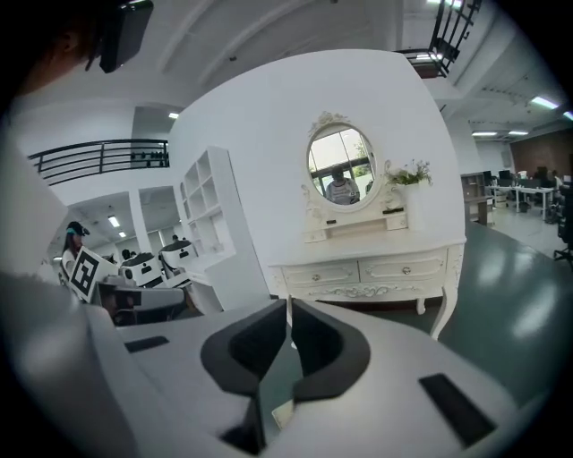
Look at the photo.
**Question:** the camera and pixel [207, 265] less than 63 inches apart? Return a boolean.
**Answer:** true

**Question:** Distance from camera to pixel [192, 291]: does it exceed 40 inches? Return a boolean.
**Answer:** true

**Question:** How much distance separates the camera from pixel [305, 291]? Answer in inches.
**Answer:** about 26.6 inches

**Question:** Quick one: depth of pixel [396, 147]? Answer in inches.
**Answer:** about 24.2 inches

